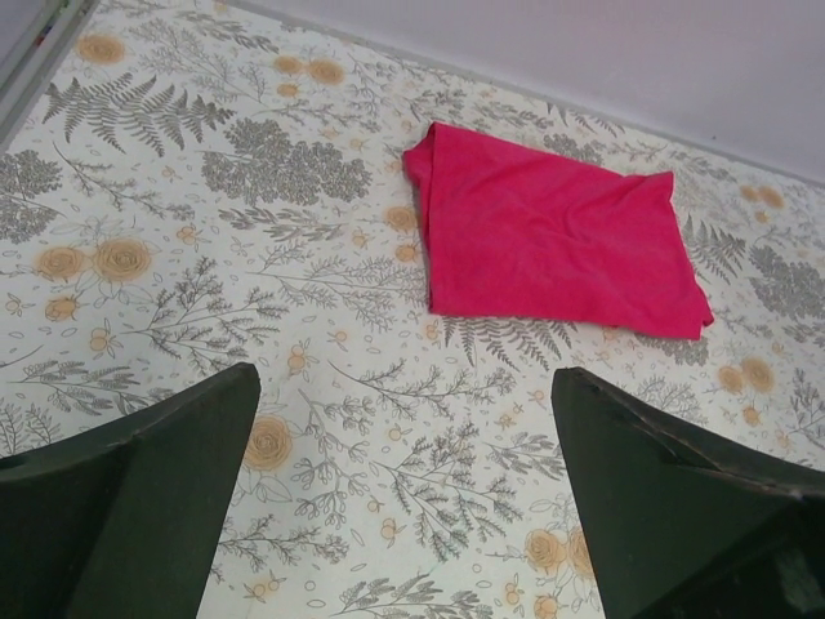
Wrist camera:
How far ahead of your fingertips is the red cloth at 534,232, counting only the way the gripper faces? Tell me briefly.
=> Estimated 29.9 cm.
Before grasping the red cloth at 534,232, does the gripper need to go left? Answer yes or no.
=> No.
